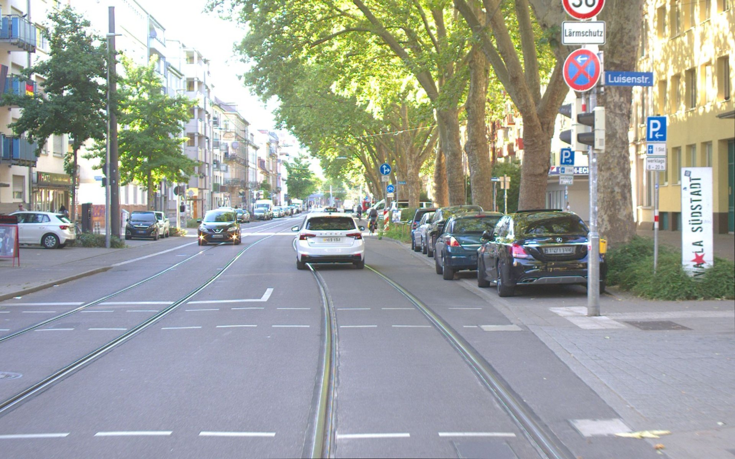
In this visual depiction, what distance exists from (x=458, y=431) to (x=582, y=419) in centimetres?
102

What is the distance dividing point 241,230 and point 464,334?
40.9m

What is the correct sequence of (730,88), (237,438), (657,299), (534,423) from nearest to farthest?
(237,438)
(534,423)
(657,299)
(730,88)

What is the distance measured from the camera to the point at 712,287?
2094 cm

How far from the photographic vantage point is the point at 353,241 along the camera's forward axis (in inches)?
1258

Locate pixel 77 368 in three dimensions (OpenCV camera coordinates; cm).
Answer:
(-285, 141, 1297)

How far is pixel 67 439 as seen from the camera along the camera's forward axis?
8.81 metres

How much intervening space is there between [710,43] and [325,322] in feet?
144

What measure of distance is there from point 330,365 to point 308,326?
4.08 m

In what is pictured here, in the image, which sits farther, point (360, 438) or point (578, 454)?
point (360, 438)

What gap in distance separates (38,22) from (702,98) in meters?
31.1

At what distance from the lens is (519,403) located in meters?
10.3

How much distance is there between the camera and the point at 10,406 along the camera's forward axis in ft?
34.3

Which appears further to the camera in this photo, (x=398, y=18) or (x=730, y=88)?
(x=398, y=18)

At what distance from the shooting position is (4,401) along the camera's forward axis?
1064 cm

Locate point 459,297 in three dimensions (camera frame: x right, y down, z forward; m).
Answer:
(1.63, 1.24, 22.53)

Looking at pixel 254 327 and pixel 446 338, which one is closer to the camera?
pixel 446 338

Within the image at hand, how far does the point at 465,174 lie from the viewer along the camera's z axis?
61229 mm

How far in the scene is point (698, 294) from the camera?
2080 centimetres

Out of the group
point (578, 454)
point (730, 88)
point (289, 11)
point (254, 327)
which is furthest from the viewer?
point (289, 11)

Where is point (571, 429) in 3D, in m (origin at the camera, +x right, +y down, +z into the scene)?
(1.42, 1.40, 9.03)

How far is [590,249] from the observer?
21575mm

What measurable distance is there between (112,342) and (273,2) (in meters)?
49.5
